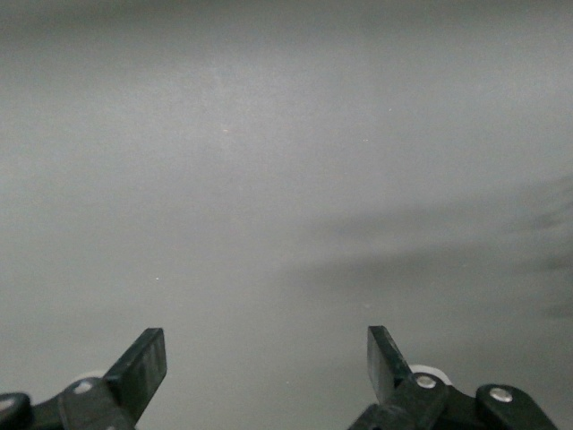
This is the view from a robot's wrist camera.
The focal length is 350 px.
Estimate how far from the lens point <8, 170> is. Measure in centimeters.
That's 51.6 centimeters.

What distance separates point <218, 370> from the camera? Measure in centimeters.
About 56.7 centimeters.

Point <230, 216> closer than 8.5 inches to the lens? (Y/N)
N

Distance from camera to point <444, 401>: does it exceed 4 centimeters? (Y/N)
Y

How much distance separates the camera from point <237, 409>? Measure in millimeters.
I'd say 580 millimeters.

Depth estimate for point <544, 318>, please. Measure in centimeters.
52.8 centimeters from the camera.

